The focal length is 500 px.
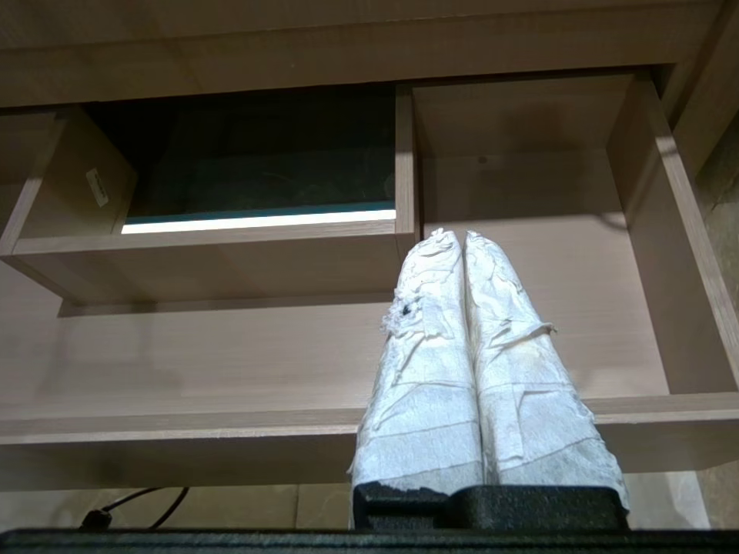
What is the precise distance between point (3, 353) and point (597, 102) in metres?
0.761

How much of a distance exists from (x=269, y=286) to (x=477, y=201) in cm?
27.7

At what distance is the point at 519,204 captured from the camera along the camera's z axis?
613mm

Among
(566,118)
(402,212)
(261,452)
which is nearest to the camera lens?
(261,452)

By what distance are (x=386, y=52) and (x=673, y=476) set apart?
0.680 m

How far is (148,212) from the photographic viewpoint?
2.438 feet

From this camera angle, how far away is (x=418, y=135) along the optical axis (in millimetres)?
629

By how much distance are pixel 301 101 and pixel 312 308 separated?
1.304ft

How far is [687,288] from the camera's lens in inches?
17.14

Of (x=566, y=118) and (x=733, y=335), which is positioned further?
(x=566, y=118)

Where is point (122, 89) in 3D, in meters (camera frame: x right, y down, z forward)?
(-0.255, -0.195, 0.538)

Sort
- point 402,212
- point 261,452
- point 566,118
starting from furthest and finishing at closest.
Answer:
point 566,118
point 402,212
point 261,452

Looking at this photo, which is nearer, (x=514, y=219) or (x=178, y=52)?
(x=178, y=52)

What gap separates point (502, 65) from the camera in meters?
0.490

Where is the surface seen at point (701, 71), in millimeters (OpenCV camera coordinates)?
(334, -208, 465)

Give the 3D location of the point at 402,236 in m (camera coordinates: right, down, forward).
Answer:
(0.034, -0.039, 0.482)

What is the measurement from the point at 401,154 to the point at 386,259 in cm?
11.4

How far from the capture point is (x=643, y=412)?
290 mm

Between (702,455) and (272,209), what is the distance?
585mm

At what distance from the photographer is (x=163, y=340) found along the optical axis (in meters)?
0.592

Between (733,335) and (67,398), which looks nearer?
(733,335)

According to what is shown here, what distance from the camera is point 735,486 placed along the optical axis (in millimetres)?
573

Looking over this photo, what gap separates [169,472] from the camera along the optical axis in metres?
0.447
